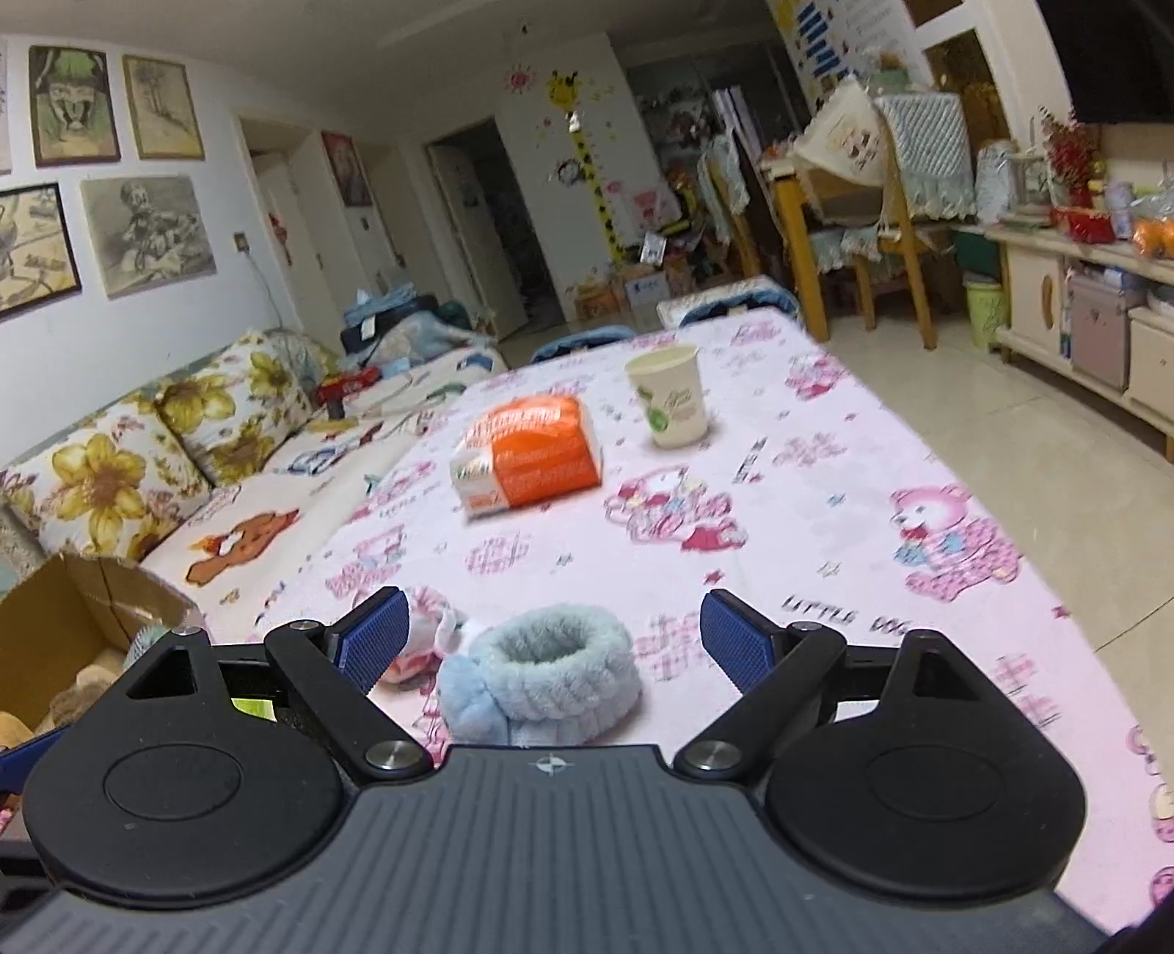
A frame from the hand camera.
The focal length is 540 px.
[request] For the light blue fluffy towel roll and the orange-white tissue pack to be equally far from the camera by moving only the light blue fluffy towel roll, should the light blue fluffy towel roll go toward the camera or away from the camera?
[reply] away from the camera
[request] If someone said the paper cup is farther from the camera than the light blue fluffy towel roll, would they be wrong or right?
[reply] right
